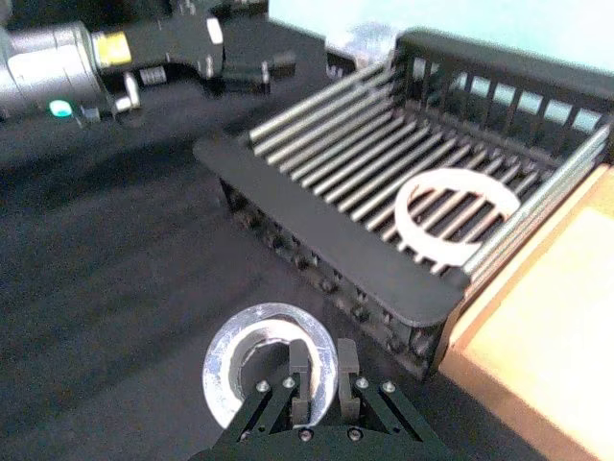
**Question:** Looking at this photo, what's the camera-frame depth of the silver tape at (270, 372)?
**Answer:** 0.248 meters

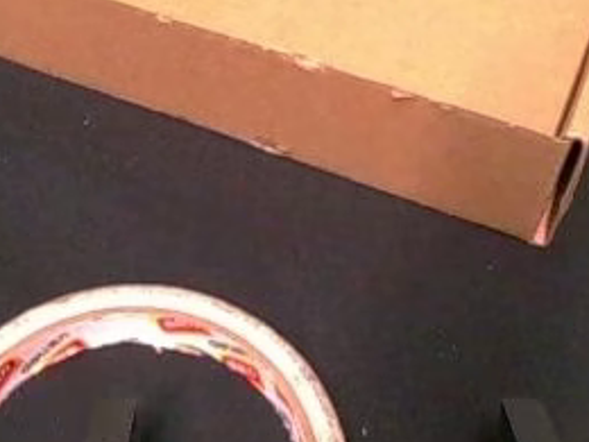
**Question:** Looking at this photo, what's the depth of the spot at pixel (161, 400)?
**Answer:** 0.207 meters

